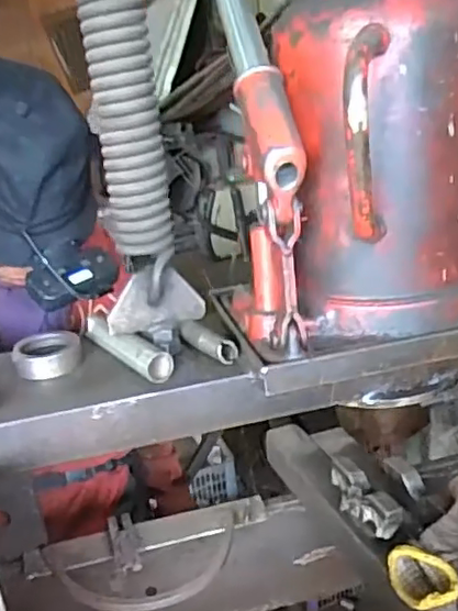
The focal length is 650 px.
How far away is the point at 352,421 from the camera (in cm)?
141.4

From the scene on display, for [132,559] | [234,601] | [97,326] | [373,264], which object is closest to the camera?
[373,264]

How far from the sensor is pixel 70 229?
0.742m

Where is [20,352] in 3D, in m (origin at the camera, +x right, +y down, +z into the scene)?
(-0.185, 0.042, 0.570)

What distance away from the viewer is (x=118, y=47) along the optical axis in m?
0.503

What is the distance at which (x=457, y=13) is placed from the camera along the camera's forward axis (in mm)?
477

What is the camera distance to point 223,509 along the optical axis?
80.0 cm

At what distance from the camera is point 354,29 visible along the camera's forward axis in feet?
1.558

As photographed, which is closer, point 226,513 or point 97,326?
point 97,326

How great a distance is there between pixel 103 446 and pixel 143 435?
33 millimetres

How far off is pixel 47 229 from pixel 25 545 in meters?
0.375

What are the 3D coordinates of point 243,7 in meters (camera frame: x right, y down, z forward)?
(0.011, -0.231, 0.521)

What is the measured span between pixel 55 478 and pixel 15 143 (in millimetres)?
523

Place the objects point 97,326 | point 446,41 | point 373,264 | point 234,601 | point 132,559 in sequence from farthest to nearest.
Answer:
point 234,601 → point 132,559 → point 97,326 → point 373,264 → point 446,41

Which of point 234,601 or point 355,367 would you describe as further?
point 234,601

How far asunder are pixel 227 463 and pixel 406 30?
1.815 m

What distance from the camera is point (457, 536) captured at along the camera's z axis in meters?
0.630

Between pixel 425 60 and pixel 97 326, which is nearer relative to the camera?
pixel 425 60

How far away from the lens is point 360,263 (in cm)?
53.0

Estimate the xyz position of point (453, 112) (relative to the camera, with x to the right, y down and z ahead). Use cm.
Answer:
(16.6, -14.2, 49.6)

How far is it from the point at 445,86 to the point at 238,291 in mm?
252

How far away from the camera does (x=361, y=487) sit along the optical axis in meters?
0.701

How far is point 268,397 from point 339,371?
6.3 centimetres
